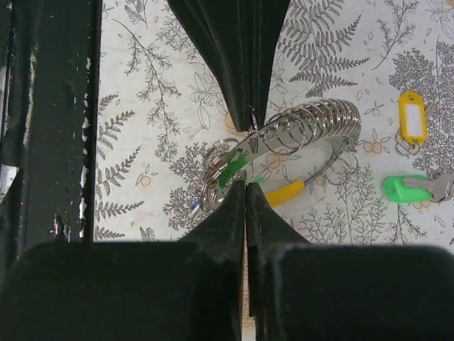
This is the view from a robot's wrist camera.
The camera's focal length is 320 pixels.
**Question:** If x were measured leftward from the right edge, which of the yellow tag at [413, 122] and the image centre would have the higher x, the object or the centre?
**Answer:** The centre.

**Question:** Compared with the spot now at the image centre, does the green tag at [396, 191] slip out of the picture later or earlier when the camera turns right?
**Answer:** Later.

**Question:** Sweeping a ruler's edge top-to-bottom across the picture, which object does it meet first, the green tag at [396, 191] or the yellow tag at [413, 122]?
**Answer:** The yellow tag.

